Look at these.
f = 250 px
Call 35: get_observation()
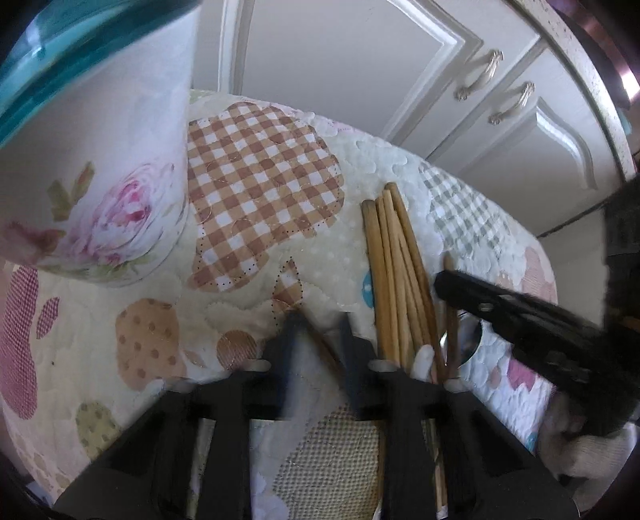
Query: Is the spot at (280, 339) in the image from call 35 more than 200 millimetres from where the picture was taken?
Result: No
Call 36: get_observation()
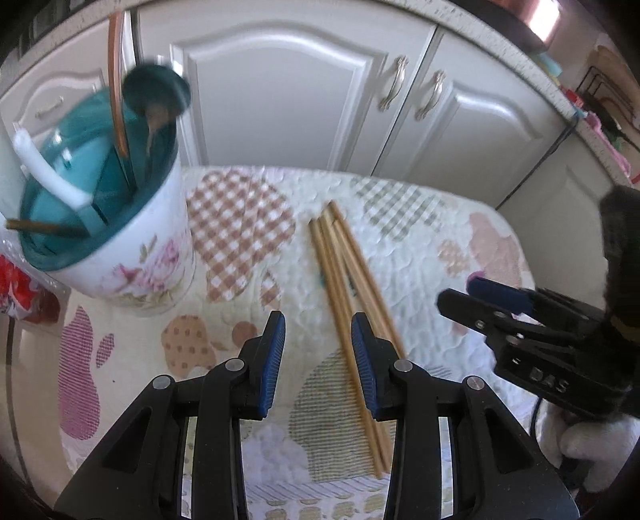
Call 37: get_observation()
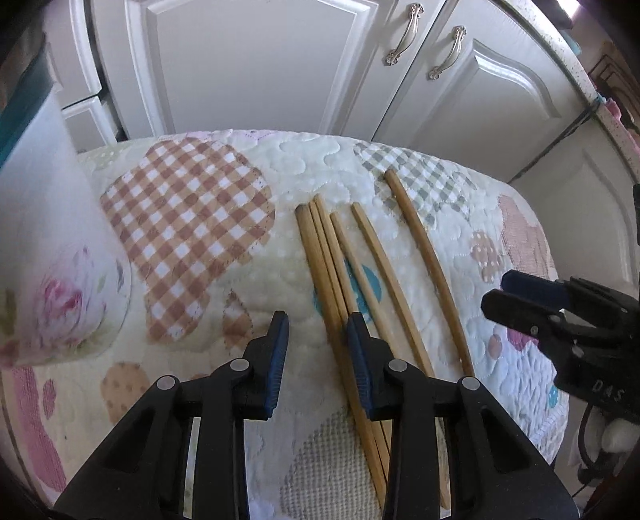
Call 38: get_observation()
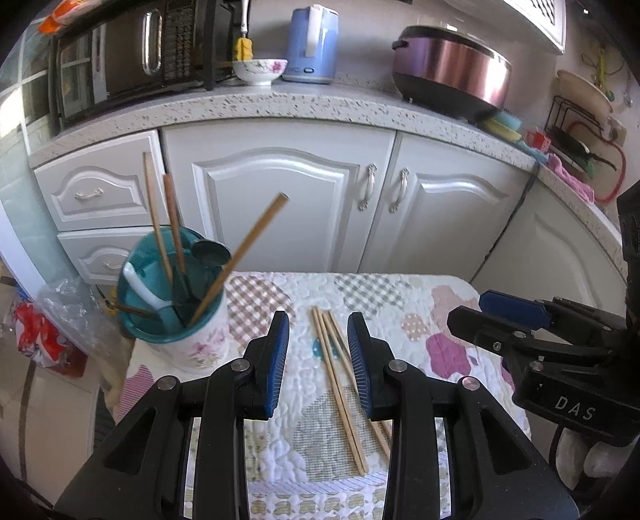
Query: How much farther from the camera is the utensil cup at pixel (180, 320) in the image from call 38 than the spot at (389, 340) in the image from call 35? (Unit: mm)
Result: 104 millimetres
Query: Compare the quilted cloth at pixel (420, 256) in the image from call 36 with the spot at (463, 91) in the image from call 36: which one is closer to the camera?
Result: The quilted cloth at pixel (420, 256) in the image from call 36
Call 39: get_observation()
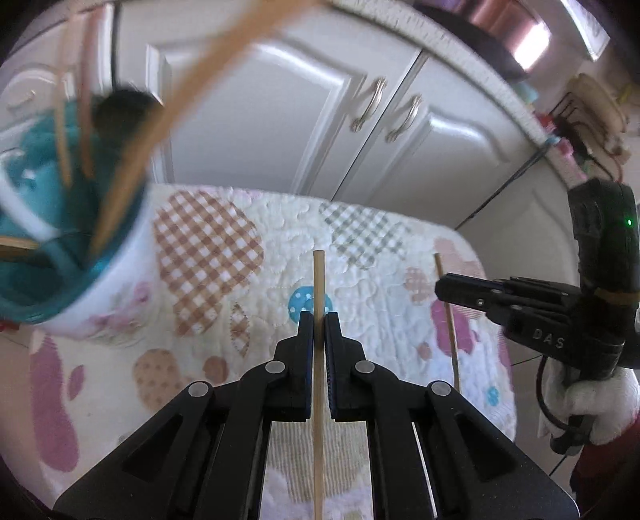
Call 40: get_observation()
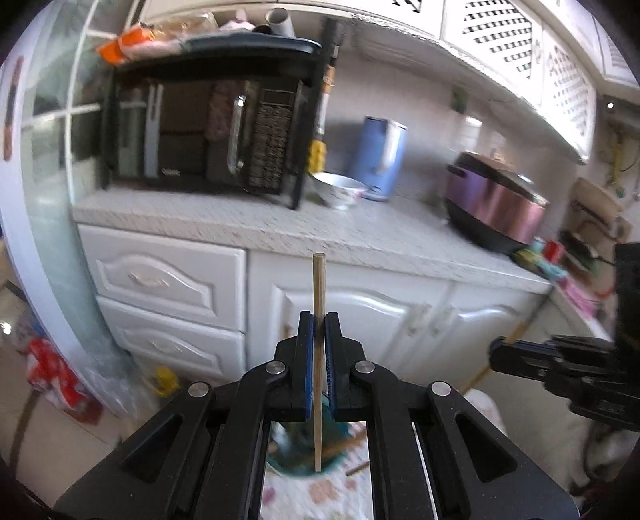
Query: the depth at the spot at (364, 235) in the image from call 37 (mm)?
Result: 156 millimetres
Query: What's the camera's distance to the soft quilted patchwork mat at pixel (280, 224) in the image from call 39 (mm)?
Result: 250 millimetres
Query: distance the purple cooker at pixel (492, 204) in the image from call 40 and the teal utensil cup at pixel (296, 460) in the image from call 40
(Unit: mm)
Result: 691 millimetres
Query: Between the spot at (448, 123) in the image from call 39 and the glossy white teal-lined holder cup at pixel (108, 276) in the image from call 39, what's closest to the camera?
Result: The glossy white teal-lined holder cup at pixel (108, 276) in the image from call 39
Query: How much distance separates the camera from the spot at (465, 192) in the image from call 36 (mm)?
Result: 544 millimetres
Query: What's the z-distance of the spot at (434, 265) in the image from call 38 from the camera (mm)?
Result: 678 millimetres
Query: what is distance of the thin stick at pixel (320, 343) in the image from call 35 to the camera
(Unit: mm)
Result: 126 millimetres
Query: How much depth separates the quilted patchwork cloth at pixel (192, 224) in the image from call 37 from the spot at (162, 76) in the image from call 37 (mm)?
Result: 79 millimetres
